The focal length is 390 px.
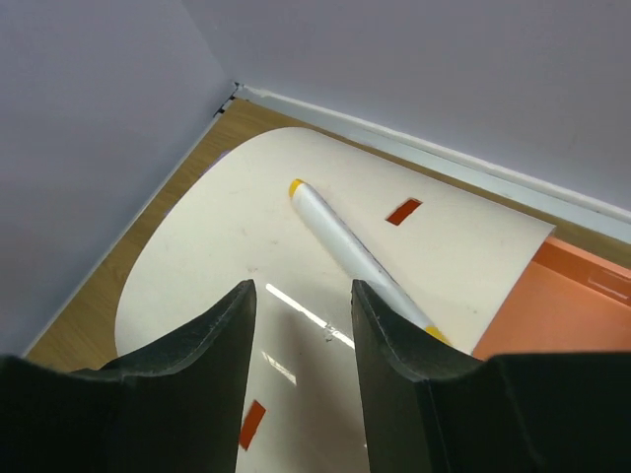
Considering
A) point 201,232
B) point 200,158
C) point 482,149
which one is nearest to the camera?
point 201,232

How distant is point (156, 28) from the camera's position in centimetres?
52.6

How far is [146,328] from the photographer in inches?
7.83

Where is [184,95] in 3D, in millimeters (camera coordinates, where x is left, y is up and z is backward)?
(210, 225, -604)

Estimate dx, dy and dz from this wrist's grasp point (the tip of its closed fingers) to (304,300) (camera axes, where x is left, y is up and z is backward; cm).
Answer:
(0.0, -0.6, -1.4)

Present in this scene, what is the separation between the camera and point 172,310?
0.189 metres

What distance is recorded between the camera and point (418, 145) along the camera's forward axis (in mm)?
487

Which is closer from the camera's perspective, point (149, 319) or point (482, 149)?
point (149, 319)

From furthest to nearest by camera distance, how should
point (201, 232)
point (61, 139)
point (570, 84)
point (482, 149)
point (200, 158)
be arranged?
point (200, 158), point (61, 139), point (482, 149), point (570, 84), point (201, 232)

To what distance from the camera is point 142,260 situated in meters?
0.206

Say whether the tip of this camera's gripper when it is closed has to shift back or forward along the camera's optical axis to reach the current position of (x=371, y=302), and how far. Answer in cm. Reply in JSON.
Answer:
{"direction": "back", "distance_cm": 3.3}

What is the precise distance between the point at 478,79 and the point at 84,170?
0.508 m

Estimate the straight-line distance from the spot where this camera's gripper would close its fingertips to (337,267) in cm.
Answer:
2.3

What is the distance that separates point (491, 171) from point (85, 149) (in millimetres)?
524

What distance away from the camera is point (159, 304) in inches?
7.65

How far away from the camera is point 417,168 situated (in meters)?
0.471

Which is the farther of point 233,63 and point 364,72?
point 233,63

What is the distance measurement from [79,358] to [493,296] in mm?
529

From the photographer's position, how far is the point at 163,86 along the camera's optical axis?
1.871 ft

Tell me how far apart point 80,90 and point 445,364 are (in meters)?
0.567

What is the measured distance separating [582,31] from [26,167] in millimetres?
589

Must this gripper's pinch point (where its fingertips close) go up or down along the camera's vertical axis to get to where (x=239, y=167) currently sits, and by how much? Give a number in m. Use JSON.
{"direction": "up", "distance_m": 0.059}

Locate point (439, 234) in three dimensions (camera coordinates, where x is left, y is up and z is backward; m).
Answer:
(-0.052, 0.002, -0.167)

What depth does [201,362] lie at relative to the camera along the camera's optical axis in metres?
0.081

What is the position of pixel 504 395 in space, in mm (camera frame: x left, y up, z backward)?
(-16, -14, -34)

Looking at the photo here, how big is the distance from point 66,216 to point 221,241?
0.464 m

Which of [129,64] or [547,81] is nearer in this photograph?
[547,81]
